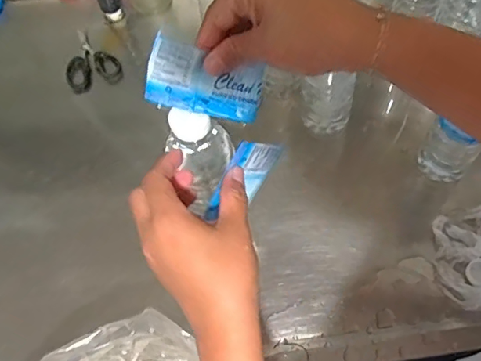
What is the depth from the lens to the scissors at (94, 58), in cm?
62.9
